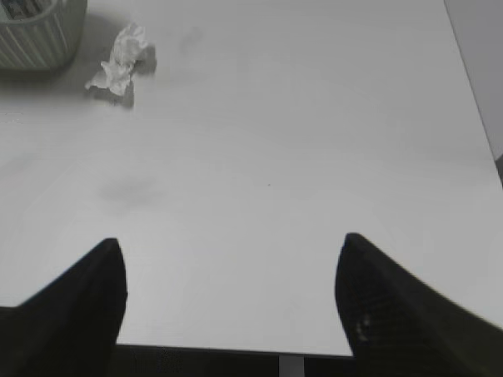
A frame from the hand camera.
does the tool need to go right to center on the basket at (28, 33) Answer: no
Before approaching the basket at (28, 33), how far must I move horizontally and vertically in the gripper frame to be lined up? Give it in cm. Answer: left: 18.7 and up: 4.2
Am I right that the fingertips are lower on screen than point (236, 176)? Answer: yes
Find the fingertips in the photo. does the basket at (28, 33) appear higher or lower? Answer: higher
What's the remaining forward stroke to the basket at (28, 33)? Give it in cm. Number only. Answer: 31.8
